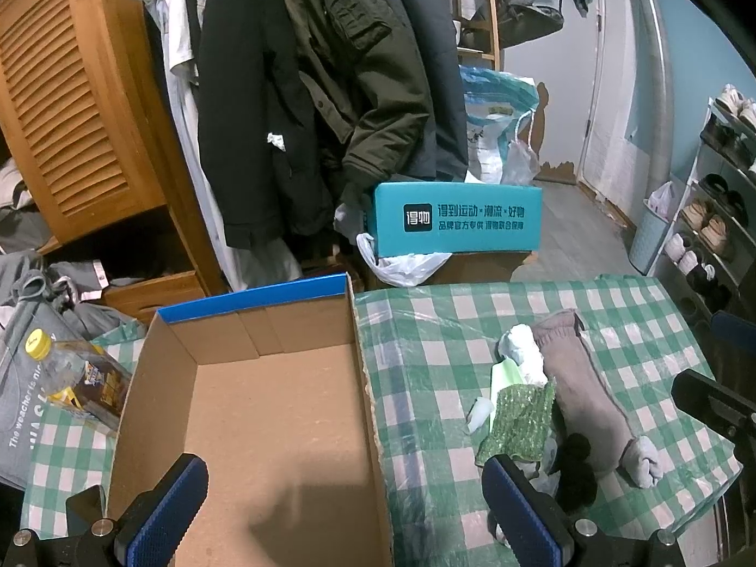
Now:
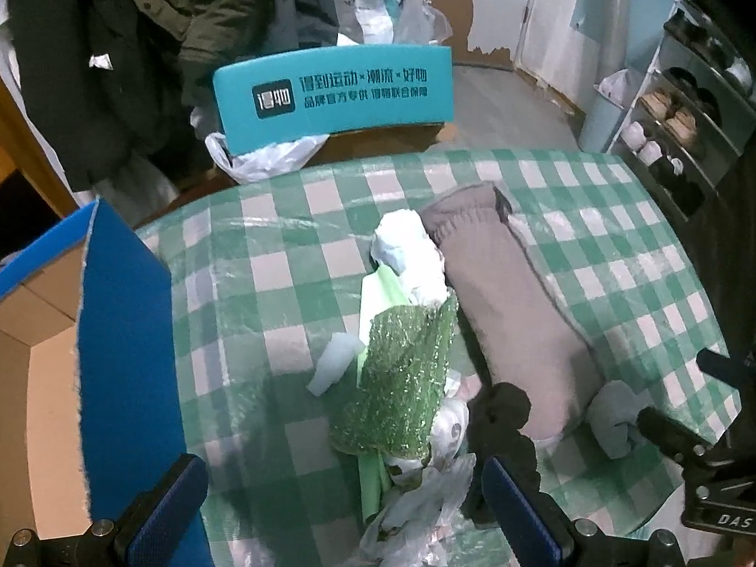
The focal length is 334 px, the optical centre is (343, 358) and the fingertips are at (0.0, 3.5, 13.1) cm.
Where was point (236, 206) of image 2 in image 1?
[407, 303]
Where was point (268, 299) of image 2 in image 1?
[435, 370]
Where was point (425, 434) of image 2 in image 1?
[539, 451]
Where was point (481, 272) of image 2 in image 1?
[565, 367]
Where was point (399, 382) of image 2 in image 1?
[524, 423]
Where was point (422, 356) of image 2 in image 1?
[537, 410]
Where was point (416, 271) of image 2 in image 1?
[528, 364]
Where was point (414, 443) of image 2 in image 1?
[532, 456]
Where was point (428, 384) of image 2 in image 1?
[541, 424]
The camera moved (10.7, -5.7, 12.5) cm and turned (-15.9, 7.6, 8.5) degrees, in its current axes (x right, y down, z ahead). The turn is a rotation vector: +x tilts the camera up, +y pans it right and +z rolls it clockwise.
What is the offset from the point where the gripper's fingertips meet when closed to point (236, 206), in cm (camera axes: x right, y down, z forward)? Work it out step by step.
In image 1: (407, 303)
Lens distortion: too large to triangulate
Estimated depth ~ 27.1 cm
Right of the camera ~ -9.7 cm
Down from the camera ~ -13.8 cm
From the fingertips = (right, down, depth) - fingertips = (-9.7, -13.8, 27.1) - (0.0, 3.5, 13.1) = (-9.7, -17.3, 14.0) cm
Would the fingertips close on that exact spot? no
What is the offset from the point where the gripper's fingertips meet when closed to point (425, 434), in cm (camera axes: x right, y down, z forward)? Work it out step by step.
In image 1: (539, 451)
Lens distortion: too large to triangulate
Estimated depth ~ 16.6 cm
Right of the camera ~ 4.2 cm
Down from the camera ~ 3.9 cm
From the fingertips = (right, down, depth) - fingertips = (4.2, 3.9, 16.6) - (0.0, 3.5, 13.1) = (4.2, 0.4, 3.5) cm
Would the fingertips close on that exact spot? no
